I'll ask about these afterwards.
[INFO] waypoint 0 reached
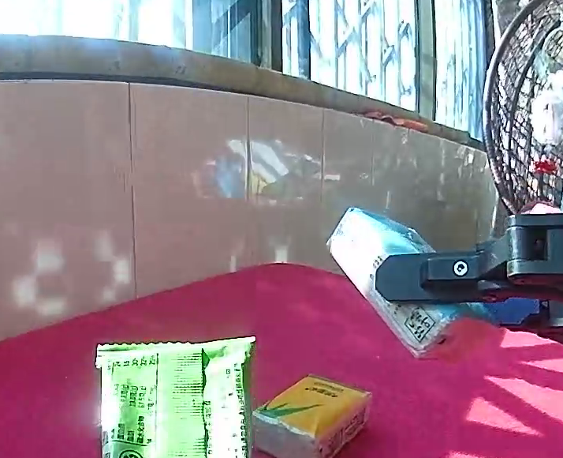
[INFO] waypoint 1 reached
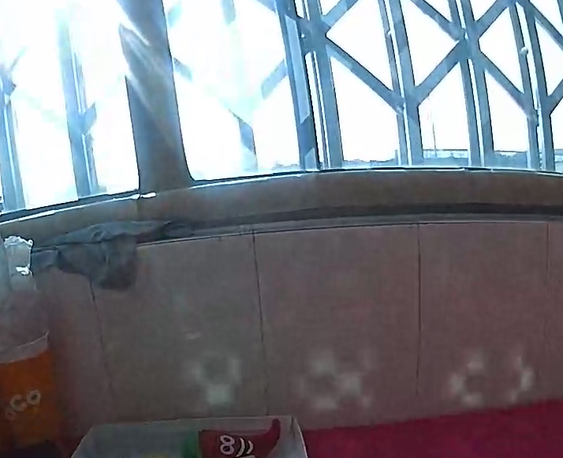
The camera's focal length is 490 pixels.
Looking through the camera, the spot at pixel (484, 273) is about 58.7 cm away.
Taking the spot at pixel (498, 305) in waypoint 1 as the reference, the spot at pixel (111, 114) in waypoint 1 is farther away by 13.0 cm.
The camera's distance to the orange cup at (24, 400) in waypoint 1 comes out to 46.1 cm.
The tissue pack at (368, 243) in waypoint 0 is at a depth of 20.8 cm.
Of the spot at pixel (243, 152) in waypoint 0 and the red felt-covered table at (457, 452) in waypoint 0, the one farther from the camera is the spot at pixel (243, 152) in waypoint 0.
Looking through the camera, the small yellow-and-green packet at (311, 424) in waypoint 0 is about 26.6 cm away.
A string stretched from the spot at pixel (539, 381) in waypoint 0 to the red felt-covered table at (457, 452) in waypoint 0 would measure 16.9 cm.
